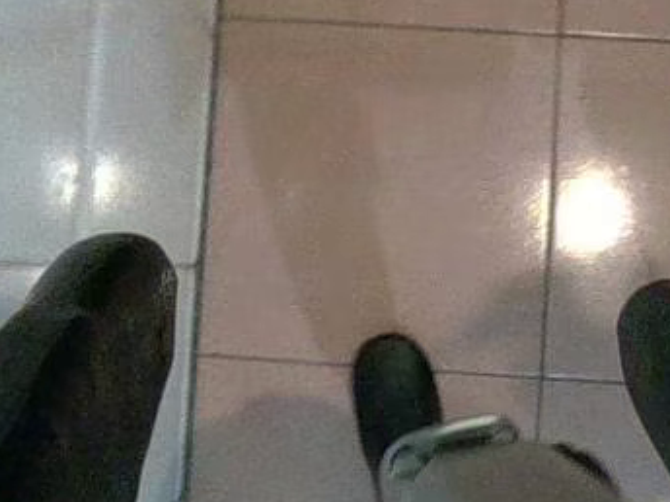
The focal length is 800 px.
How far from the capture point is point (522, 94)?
645 millimetres

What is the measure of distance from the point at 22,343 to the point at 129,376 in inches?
0.59

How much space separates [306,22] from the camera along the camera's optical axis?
2.125 ft

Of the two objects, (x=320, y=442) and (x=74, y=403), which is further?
(x=320, y=442)

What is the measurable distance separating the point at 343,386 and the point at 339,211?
0.144m

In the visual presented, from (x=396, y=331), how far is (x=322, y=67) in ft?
0.737

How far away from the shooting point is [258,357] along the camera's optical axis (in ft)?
2.161

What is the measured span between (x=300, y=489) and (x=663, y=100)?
43.5 cm

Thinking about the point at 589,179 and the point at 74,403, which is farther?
the point at 589,179

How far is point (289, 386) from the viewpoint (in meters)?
0.659

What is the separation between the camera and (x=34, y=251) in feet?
1.064

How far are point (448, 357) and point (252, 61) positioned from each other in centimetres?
29.0

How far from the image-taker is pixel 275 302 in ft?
2.153

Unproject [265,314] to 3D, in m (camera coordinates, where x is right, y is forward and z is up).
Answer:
(-0.056, 0.657, -0.051)

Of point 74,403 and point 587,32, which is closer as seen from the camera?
point 74,403

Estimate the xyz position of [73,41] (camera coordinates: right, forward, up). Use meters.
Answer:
(-0.113, 0.347, 0.091)

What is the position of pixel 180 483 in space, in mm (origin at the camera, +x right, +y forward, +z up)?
(-126, 660, -190)

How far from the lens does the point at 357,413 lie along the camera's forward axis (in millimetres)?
657

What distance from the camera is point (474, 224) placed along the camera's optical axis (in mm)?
648

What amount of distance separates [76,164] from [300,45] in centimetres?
32.6

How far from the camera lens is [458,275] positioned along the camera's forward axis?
649mm
